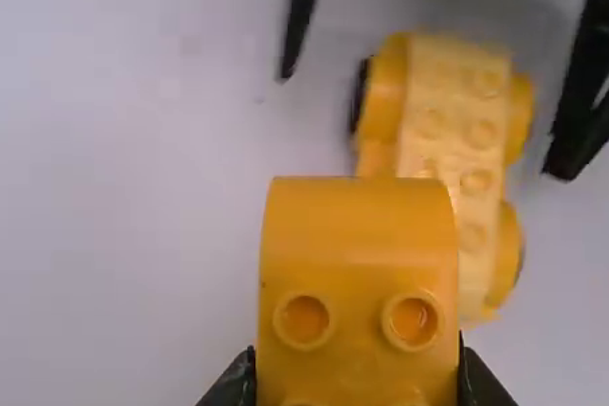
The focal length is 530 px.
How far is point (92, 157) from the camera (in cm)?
18.5
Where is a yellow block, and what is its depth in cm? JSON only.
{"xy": [359, 340], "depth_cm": 8.2}
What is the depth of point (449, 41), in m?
0.172
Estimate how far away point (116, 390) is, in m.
0.169
